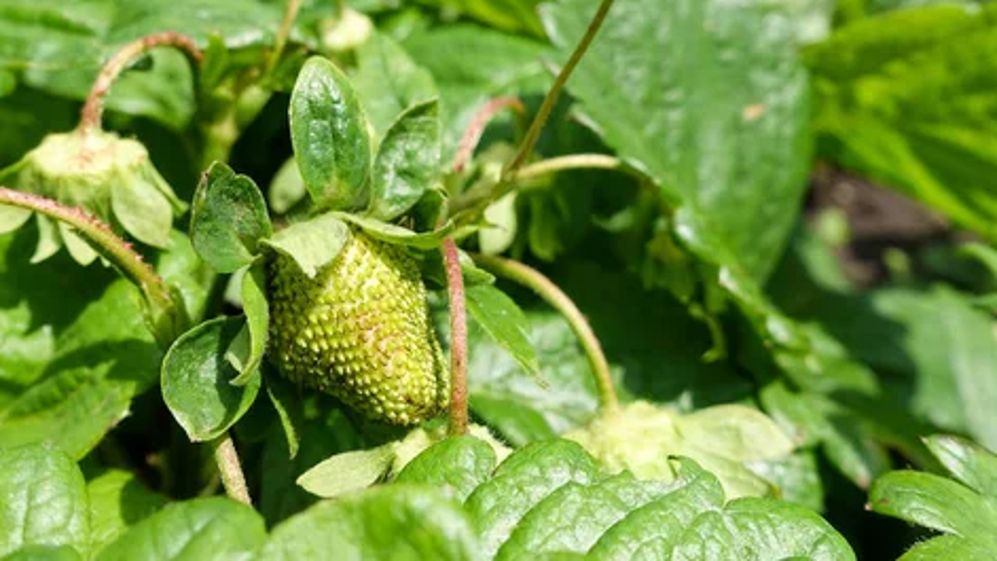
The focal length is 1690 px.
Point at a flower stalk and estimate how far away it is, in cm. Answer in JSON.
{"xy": [564, 77], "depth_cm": 22.1}
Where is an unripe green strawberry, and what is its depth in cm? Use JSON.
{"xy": [358, 331], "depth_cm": 20.6}
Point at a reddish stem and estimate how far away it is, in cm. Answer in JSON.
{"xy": [456, 341], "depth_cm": 20.4}
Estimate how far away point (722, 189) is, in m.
0.289
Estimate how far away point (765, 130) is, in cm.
29.8
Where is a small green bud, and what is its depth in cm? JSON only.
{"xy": [686, 439], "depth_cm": 22.4}
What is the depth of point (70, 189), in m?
0.224
